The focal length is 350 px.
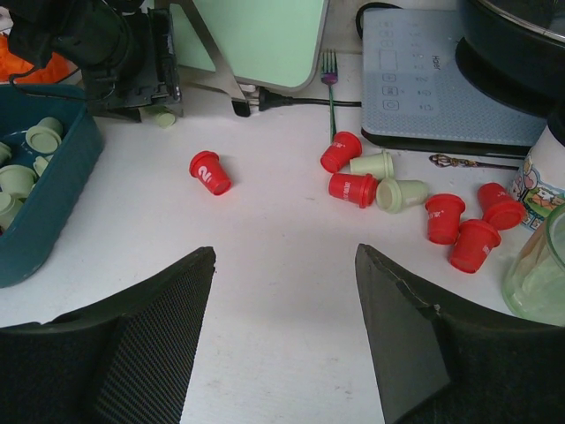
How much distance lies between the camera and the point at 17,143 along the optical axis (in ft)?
1.439

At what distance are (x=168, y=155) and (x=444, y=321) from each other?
0.404 m

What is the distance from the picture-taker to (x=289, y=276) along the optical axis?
1.062ft

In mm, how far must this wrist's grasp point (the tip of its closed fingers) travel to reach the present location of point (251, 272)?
184

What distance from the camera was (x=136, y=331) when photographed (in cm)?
7.7

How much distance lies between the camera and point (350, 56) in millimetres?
527

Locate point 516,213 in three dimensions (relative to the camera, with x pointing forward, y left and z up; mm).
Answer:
(322, -217, 1)

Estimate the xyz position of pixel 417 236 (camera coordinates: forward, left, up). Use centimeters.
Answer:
(34.3, -13.1, -2.2)

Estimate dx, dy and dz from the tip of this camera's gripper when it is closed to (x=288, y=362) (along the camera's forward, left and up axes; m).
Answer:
(0.131, -0.008, -0.102)

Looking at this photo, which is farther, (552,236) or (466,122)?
(466,122)

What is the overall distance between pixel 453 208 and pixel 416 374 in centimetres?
27.9

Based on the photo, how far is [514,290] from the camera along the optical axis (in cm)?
28.2

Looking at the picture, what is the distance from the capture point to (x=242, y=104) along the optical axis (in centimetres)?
44.9

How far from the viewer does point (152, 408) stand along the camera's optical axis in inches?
3.37

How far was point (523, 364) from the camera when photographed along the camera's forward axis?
4.9cm

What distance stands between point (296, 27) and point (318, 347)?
12.85 inches

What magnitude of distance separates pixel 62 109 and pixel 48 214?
167 millimetres

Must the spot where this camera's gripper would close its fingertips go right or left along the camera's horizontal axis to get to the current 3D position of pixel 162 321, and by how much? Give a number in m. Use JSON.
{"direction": "left", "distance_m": 0.027}

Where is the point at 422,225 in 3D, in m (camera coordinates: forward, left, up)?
(0.349, -0.139, -0.012)

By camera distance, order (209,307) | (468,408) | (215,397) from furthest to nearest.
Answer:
1. (209,307)
2. (215,397)
3. (468,408)

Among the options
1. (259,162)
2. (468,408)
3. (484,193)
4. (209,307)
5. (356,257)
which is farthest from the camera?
(259,162)

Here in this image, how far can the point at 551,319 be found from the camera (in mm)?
267

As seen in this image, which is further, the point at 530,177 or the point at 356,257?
the point at 530,177

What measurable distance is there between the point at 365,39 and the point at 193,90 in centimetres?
24.7

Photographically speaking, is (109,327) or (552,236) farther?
(552,236)

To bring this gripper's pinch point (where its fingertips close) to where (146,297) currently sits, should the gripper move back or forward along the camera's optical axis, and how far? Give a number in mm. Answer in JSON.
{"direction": "back", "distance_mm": 58}

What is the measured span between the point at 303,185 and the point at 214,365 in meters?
0.203
